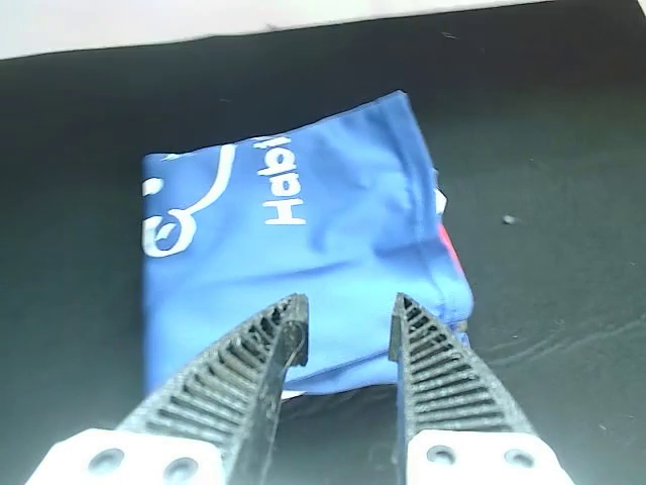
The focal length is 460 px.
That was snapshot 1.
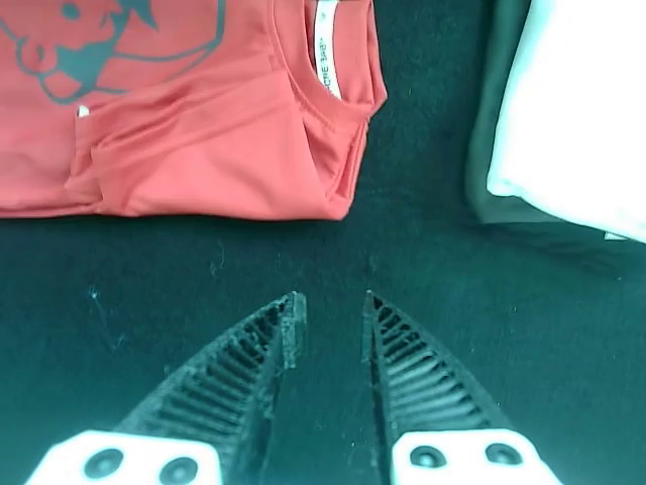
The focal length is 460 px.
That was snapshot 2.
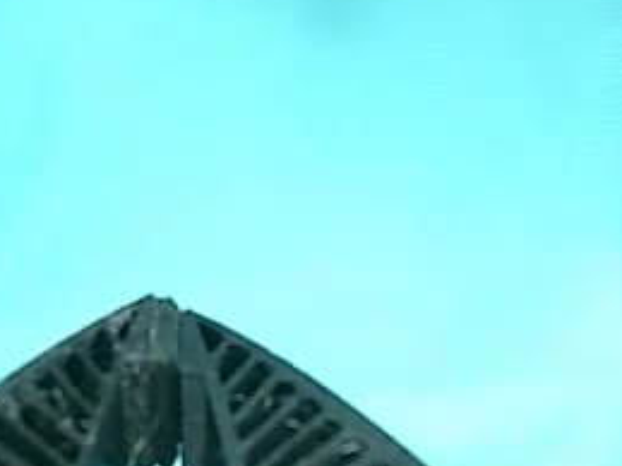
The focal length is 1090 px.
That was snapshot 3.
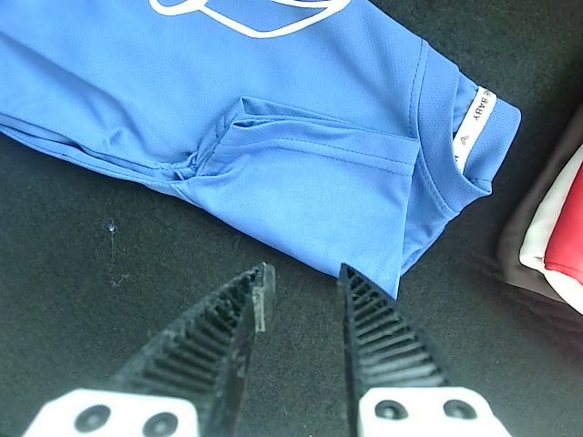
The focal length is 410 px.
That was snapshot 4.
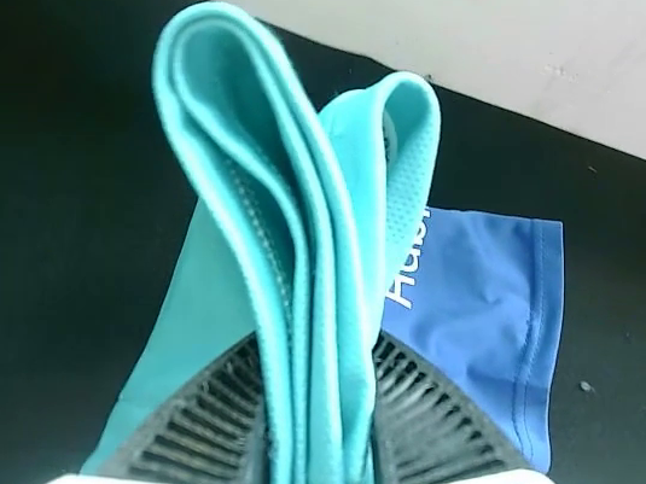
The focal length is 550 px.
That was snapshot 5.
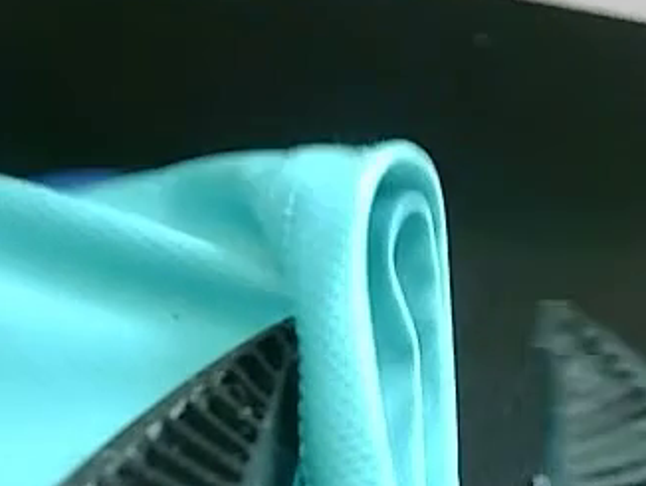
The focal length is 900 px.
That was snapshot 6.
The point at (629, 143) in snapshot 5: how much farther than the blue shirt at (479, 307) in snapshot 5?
14.3 cm more distance.
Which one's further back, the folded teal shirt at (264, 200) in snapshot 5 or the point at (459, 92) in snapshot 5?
That's the point at (459, 92) in snapshot 5.
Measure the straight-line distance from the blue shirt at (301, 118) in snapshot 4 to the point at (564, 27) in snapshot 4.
About 16.1 cm.
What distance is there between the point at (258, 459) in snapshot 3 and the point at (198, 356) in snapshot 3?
It comes to 1.8 cm.
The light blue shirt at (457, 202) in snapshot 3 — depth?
The light blue shirt at (457, 202) in snapshot 3 sits about 24.7 cm away.
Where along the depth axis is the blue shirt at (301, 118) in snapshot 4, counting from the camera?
22.7 cm, roughly.
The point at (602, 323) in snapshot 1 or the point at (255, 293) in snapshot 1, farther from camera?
The point at (602, 323) in snapshot 1 is the more distant one.
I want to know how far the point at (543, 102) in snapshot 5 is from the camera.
The depth is 41.3 cm.
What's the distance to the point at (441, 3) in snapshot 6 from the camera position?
Roughly 36.5 cm from the viewpoint.
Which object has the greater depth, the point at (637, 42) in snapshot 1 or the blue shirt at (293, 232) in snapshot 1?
The farther one is the point at (637, 42) in snapshot 1.
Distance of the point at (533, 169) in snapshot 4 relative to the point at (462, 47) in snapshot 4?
I'd say 8.5 cm.
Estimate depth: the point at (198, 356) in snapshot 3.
12.2 cm or so.
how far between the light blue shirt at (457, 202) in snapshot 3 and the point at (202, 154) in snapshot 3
Somewhere around 5.8 cm.
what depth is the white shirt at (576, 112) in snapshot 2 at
The depth is 23.4 cm.
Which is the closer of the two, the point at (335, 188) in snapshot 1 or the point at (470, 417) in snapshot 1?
Should be the point at (470, 417) in snapshot 1.
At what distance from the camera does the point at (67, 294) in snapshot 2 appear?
Maybe 28.2 cm.
